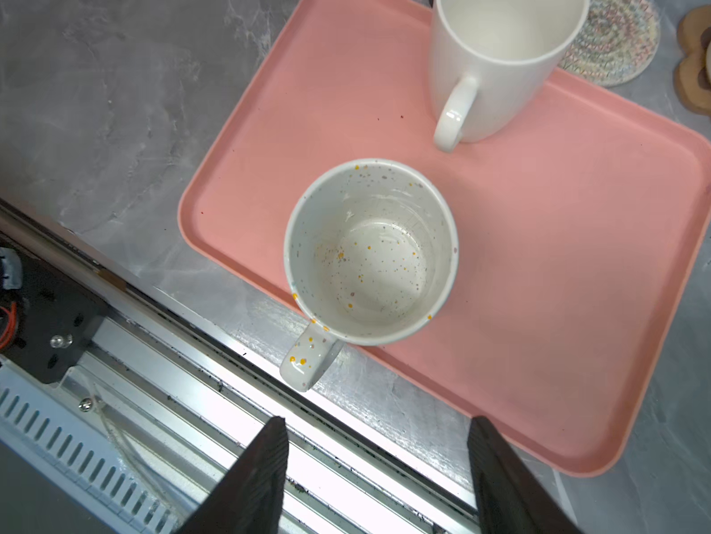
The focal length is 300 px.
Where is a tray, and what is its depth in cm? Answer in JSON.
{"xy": [582, 198], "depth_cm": 24.7}
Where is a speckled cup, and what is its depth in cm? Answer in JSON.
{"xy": [370, 252], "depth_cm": 23.7}
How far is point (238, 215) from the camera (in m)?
0.257
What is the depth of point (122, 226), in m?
0.263
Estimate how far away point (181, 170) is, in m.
0.268
